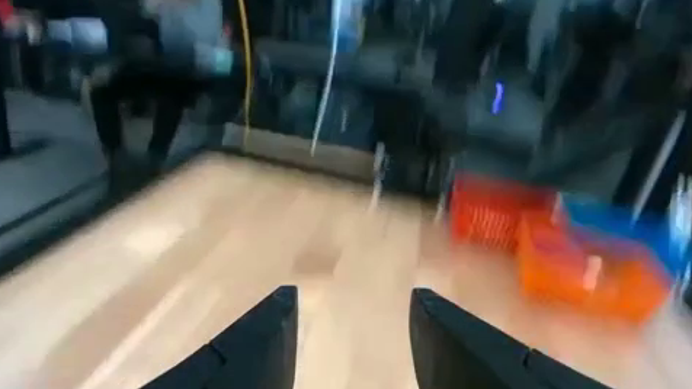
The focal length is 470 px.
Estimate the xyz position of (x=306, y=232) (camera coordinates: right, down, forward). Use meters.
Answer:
(-0.054, 0.052, 0.622)

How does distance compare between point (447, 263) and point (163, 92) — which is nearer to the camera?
point (447, 263)

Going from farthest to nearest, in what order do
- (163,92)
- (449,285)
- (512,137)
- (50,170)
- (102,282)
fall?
(50,170) → (163,92) → (512,137) → (449,285) → (102,282)

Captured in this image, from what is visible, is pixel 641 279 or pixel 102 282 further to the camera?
pixel 641 279

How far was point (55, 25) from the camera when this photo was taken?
2.32 m

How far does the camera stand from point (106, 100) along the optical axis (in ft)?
8.51

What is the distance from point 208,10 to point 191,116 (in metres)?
0.59

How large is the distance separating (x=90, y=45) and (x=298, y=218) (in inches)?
83.71

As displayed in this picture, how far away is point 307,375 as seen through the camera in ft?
1.25

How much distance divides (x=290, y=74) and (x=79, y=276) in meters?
0.91

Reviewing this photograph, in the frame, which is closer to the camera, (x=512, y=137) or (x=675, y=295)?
(x=675, y=295)

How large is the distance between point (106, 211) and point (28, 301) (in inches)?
7.46

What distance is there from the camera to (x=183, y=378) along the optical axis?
2.39 inches

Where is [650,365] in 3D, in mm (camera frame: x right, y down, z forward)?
(307, 174, 488)

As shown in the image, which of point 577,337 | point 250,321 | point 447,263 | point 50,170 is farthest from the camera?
point 50,170

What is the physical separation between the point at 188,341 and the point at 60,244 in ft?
0.70

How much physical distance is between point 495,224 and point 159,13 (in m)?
2.13

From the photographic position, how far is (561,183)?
80.1 cm

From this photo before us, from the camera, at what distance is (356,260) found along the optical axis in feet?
1.90

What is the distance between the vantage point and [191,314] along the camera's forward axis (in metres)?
0.42

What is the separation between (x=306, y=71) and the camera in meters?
1.23

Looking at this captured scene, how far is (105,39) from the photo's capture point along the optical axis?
7.439ft

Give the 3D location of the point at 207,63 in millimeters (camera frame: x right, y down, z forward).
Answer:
(-649, -609, 2181)
